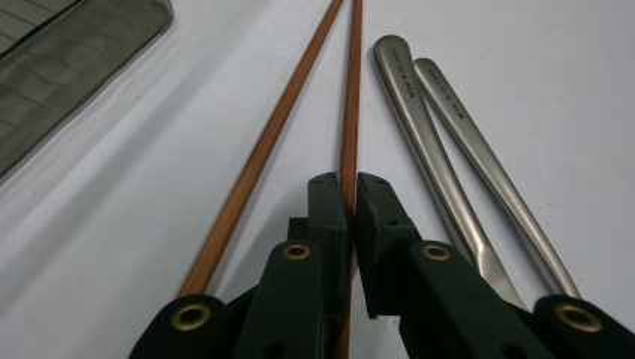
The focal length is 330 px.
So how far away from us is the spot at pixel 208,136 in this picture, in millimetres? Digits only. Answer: 125
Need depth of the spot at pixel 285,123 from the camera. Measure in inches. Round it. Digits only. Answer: 5
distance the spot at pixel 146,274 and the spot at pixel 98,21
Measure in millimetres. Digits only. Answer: 90
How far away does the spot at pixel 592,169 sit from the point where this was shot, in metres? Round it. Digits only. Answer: 0.14
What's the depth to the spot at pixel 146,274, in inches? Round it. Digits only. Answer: 4
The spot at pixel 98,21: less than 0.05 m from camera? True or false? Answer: False
